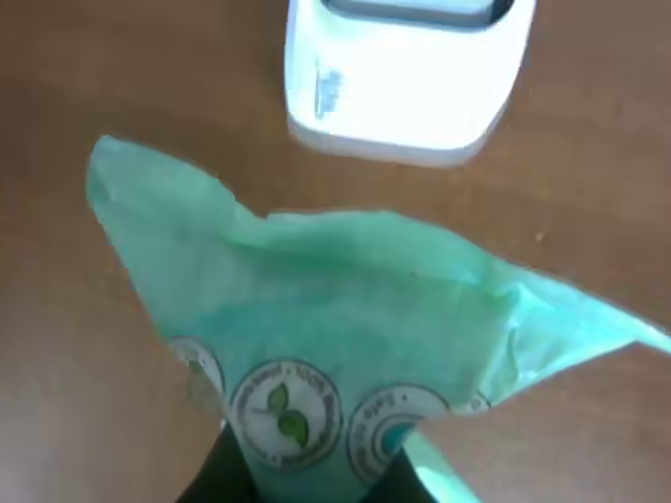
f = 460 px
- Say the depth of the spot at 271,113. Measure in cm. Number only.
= 23.3
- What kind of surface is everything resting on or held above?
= A brown, wood-like surface.
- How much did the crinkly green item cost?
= Can't tell from the photo.
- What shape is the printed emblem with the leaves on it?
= Round.
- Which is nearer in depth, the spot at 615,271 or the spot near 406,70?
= spot near 406,70
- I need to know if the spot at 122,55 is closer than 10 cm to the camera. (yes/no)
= no
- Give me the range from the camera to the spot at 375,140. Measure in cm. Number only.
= 22.2
